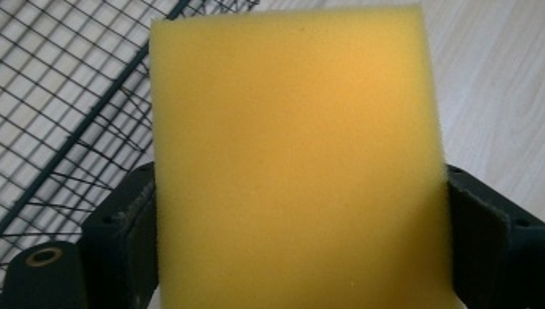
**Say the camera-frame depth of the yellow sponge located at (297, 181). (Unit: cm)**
About 7.2 cm.

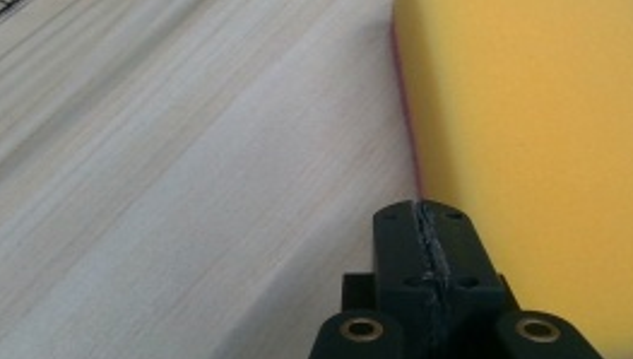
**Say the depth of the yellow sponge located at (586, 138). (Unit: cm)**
About 11.7 cm.

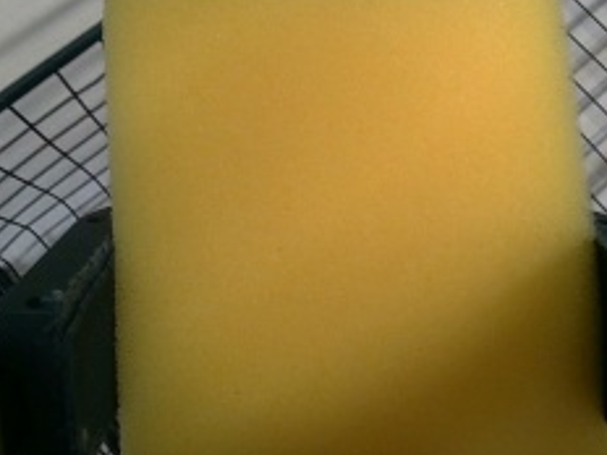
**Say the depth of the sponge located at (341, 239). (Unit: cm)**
About 7.2 cm.

